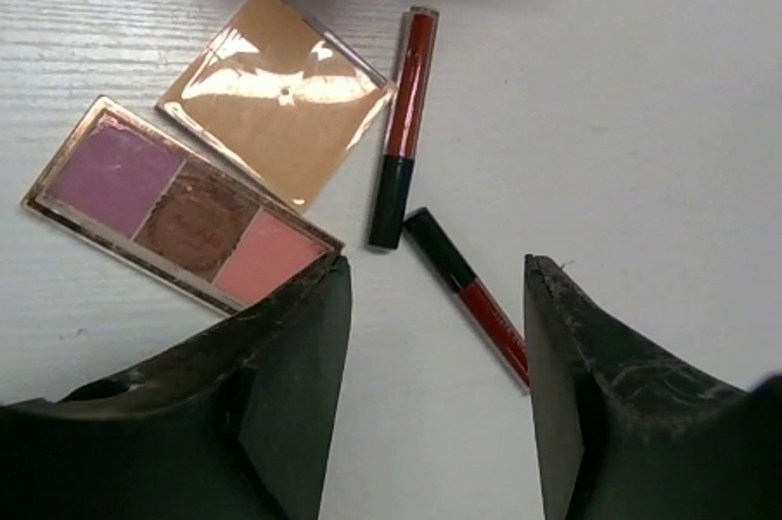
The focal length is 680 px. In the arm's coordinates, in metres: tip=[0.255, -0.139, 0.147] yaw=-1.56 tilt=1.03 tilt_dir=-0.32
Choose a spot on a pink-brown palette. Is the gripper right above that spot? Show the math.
Pink-brown palette: at (120, 185)
Going straight down, the gripper lands at: (286, 252)
Error right in the image ≈ -0.061 m
Error up in the image ≈ 0.025 m
Image right, in the arm's axes = (cos(yaw), sin(yaw)) = (cos(-1.56), sin(-1.56)) = (0.011, -1.000)
Image up, in the arm's axes = (-sin(yaw), cos(yaw)) = (1.000, 0.011)
Move = error right × image right + error up × image up = -0.061 × (0.011, -1.000) + 0.025 × (1.000, 0.011) = (0.024, 0.061) m
Target = tip + move = (0.255, -0.139) + (0.024, 0.061) = (0.279, -0.078) m
Length of the move = √(0.024² + 0.061²) = 0.066 m
Lined up (within 0.02 m)? 0.066 ≥ 0.02, so no
